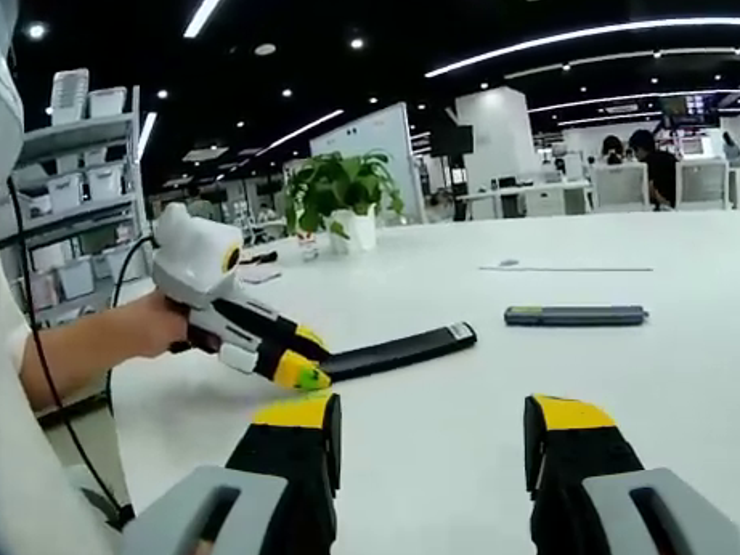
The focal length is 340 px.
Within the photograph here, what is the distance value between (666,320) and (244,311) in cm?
40.4

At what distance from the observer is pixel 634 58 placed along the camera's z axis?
309.4 centimetres

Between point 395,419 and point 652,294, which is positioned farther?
point 652,294

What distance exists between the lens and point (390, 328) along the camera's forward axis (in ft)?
1.275

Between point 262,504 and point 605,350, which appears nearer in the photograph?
point 262,504

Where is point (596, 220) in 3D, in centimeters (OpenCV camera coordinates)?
(61.2, -14.7, 76.2)

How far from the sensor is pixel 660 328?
0.222 m

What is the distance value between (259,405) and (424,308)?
244mm

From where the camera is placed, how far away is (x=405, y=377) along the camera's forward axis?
0.911ft

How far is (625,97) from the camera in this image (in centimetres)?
390.0

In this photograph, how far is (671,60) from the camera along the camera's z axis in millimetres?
2790

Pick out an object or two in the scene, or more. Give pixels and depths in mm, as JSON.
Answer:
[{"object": "potted plant", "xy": [341, 194], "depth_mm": 835}, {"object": "laser pointer", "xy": [577, 315], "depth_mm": 280}, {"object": "remote", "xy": [397, 350], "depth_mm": 302}]

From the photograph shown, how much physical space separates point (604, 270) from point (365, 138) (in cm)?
162.3

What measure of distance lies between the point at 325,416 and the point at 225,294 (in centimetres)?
23.7

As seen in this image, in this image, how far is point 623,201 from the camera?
199.5cm

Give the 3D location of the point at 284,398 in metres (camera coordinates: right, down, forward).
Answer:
(-0.077, 0.106, 0.276)

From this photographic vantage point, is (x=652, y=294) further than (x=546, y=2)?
No

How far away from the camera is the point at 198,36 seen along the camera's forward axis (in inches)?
80.61
